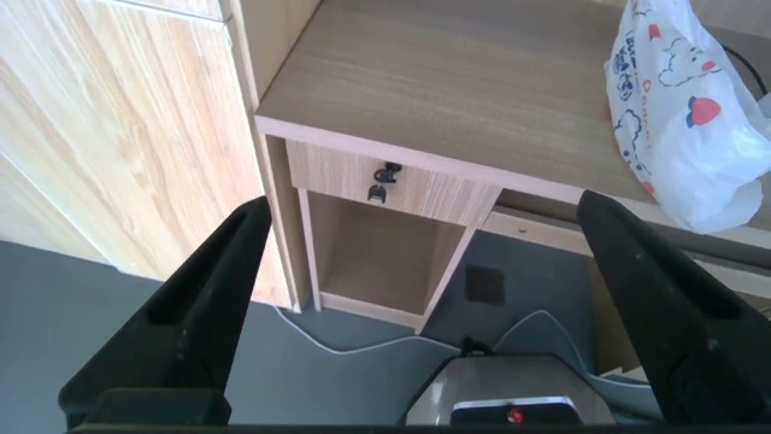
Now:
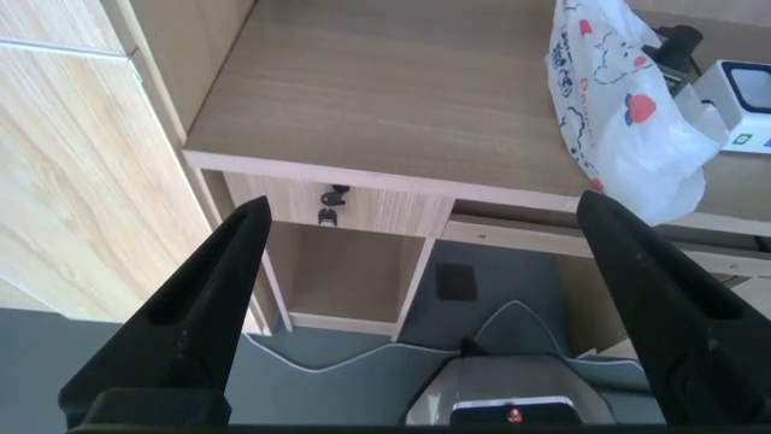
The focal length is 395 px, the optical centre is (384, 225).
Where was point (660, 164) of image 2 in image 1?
[717, 169]
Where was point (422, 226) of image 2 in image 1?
[465, 213]
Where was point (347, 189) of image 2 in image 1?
[399, 169]
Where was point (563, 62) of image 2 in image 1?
[625, 66]
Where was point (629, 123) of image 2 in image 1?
[690, 125]
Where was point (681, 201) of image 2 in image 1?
[735, 211]
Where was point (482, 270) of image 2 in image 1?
[511, 276]
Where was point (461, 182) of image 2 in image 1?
[511, 172]
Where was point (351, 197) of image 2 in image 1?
[401, 176]
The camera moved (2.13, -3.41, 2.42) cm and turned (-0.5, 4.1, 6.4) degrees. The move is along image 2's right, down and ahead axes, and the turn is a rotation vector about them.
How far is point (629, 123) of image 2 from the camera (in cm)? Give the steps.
In image 1: (690, 125)
Lens distortion: small
With the camera's turn undone = (690, 125) rotated by (0.5, -4.1, -6.4) degrees = (635, 96)
Shift in y = 96 - 123 = -27 px
Pixels from centre = 96 - 225 = -129 px
Depth = (focal length * move down - pixels from centre * move ahead) / shift = (395 * (-3.41) - (-129) * 2.42) / (-27) = (-1346.95 - (-312.18)) / (-27) = -1034.77 / (-27) = 38.3 cm
